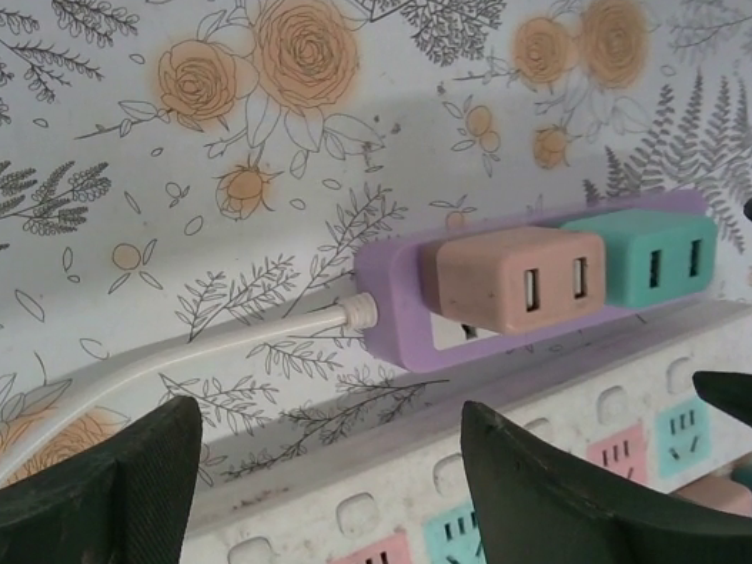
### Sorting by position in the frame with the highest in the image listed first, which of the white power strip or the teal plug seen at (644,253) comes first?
the teal plug

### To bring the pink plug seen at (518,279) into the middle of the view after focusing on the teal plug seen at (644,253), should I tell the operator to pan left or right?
left

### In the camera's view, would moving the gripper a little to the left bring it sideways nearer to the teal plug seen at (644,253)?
no

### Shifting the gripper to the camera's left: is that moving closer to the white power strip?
no

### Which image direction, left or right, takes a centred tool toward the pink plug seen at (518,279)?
right

